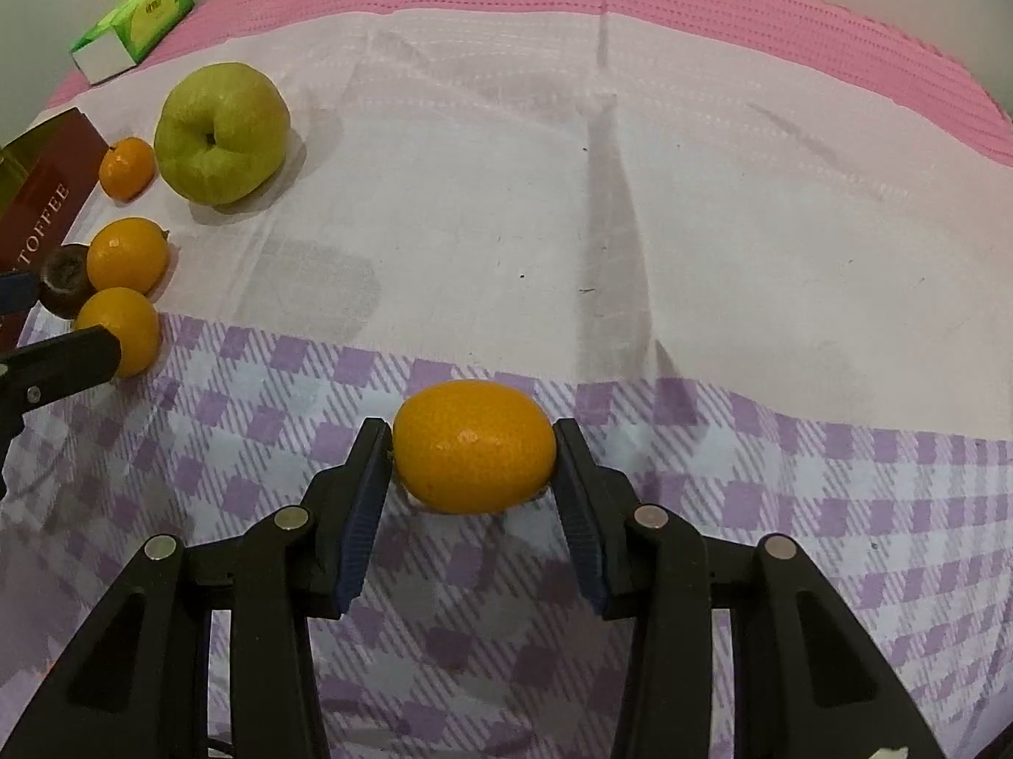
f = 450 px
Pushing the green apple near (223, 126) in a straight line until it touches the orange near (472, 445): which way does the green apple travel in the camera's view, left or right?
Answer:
Right
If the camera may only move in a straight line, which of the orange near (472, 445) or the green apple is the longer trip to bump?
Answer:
The green apple
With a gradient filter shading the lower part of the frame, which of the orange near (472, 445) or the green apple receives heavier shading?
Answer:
The orange
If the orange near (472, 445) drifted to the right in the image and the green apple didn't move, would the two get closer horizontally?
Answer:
No
